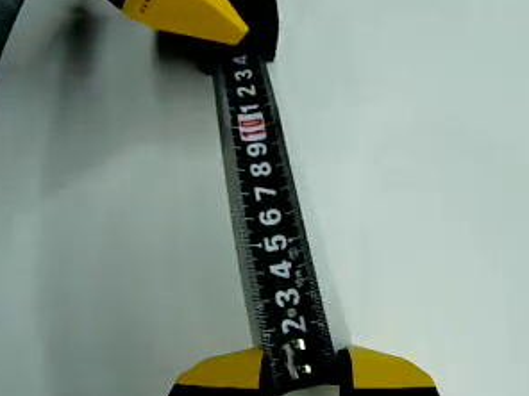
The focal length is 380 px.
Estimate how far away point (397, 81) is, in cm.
16.9
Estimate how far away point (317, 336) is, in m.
0.108
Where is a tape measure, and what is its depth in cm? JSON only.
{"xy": [276, 261], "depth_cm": 11.8}
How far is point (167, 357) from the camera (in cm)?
12.4
